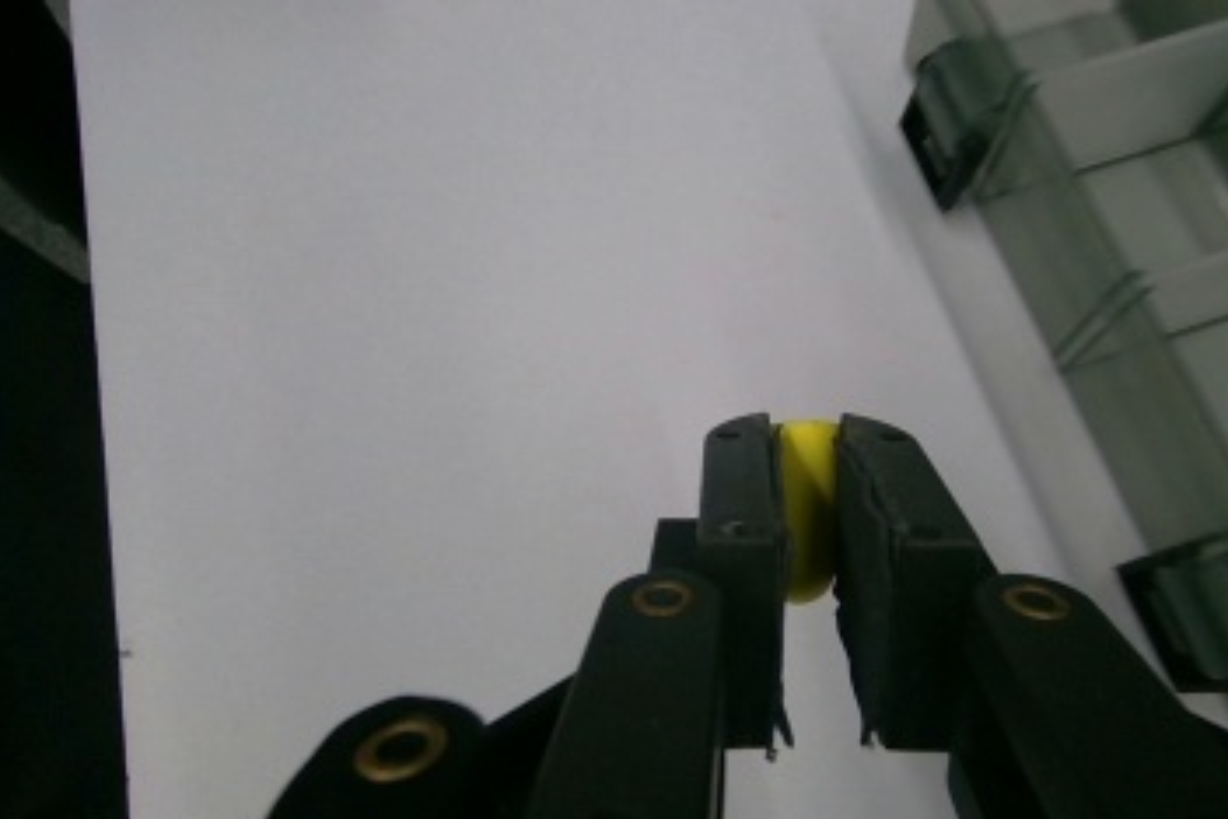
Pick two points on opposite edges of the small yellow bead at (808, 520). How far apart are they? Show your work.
True size ≈ 2.1 cm
Edge pixels: (808, 421), (808, 600)
Apparent size = 600 - 421 = 179 px
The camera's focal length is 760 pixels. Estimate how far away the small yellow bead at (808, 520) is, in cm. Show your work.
Depth = focal length · true size / apparent size = 760 · 2.1 / 179 = 8.9 cm
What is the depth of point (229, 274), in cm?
19.5
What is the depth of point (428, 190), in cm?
20.1
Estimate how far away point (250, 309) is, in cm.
19.1
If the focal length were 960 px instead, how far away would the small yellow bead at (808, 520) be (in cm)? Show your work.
Depth = focal length · true size / apparent size = 960 · 2.1 / 179 = 11.3 cm
